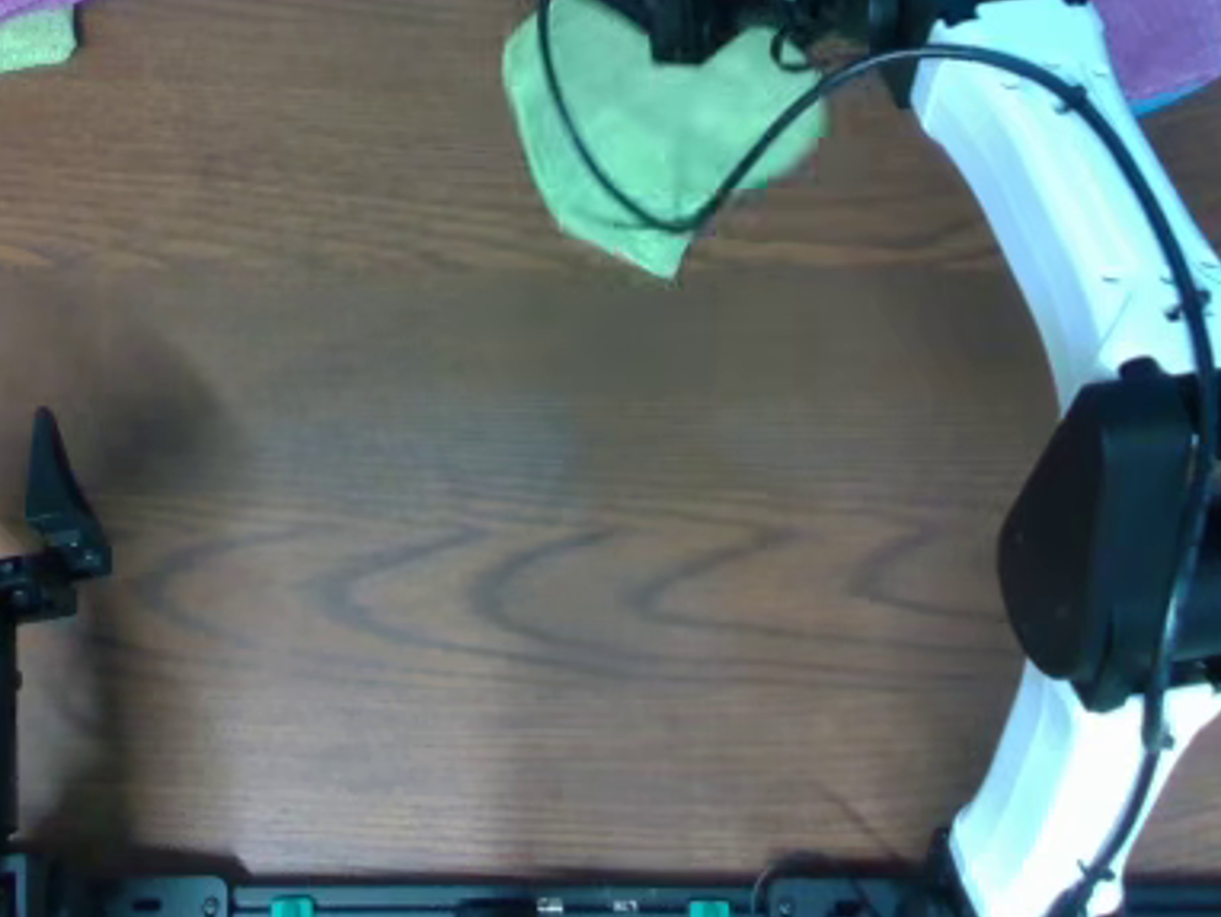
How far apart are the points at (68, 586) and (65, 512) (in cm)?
5.4
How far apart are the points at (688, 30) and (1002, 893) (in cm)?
42.0
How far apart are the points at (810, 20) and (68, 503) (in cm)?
42.1
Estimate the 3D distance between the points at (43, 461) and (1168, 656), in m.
0.499
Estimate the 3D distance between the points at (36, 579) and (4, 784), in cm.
9.2
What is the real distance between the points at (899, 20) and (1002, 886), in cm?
38.1
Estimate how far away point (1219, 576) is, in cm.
49.8
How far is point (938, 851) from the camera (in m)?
0.709
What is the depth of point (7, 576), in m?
0.679
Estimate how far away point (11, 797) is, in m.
0.663
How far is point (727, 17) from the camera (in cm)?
71.7
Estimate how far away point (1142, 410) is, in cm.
46.4
